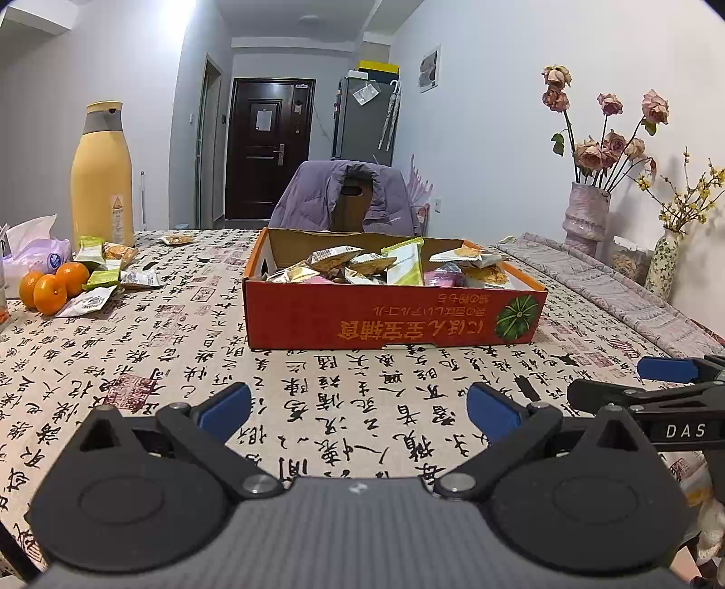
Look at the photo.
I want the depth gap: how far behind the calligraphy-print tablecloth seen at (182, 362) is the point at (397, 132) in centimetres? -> 262.4
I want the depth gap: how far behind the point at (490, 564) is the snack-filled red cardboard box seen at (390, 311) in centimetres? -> 28.0
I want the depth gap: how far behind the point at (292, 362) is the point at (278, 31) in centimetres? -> 294.1
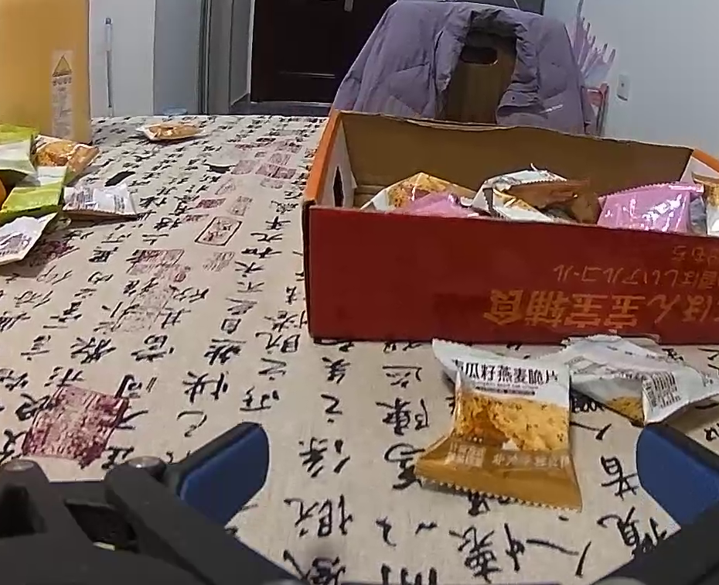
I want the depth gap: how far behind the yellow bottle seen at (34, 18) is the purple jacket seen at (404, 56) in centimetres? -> 74.3
